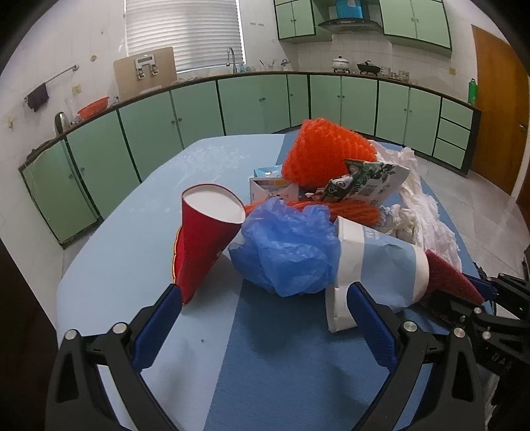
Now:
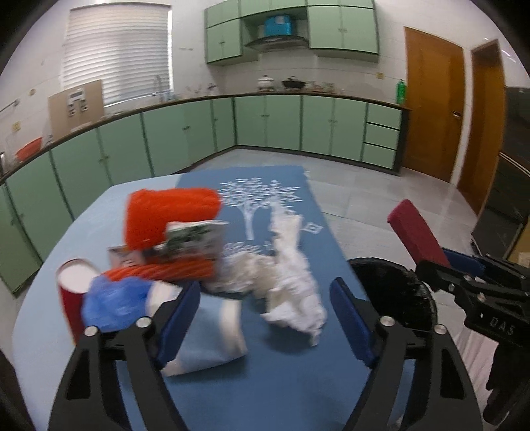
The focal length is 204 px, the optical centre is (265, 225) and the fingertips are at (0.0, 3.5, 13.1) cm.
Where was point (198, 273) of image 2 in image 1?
[369, 217]
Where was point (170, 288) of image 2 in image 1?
[358, 224]
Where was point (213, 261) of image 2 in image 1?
[375, 208]
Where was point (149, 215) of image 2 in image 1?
[331, 145]
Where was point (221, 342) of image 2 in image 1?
[412, 288]
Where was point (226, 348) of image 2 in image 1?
[412, 296]
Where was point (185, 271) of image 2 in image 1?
[356, 212]
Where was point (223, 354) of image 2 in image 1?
[408, 302]
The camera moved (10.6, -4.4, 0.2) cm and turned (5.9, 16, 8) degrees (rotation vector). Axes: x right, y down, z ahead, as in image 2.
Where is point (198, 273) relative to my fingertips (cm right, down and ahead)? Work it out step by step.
Same point in image 1: (369, 217)
Lens distortion: too large to triangulate
Estimated depth: about 18.6 cm
Right of the camera: about -6.5 cm
Down from the camera: about 4.6 cm
From the fingertips = (right, down, depth) - fingertips = (-6.5, 4.6, 18.6) - (0.0, 3.5, 13.1) = (-6.5, 1.1, 5.5) cm
Between the fingers? no
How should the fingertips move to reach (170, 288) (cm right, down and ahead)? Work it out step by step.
Same point in image 1: (358, 224)
Lens distortion: too large to triangulate
Estimated depth: about 15.1 cm
Right of the camera: about -7.9 cm
Down from the camera: about 5.2 cm
From the fingertips = (right, down, depth) - fingertips = (-7.9, 5.2, 15.1) - (0.0, 3.5, 13.1) = (-7.9, 1.7, 2.0) cm
Between the fingers? no
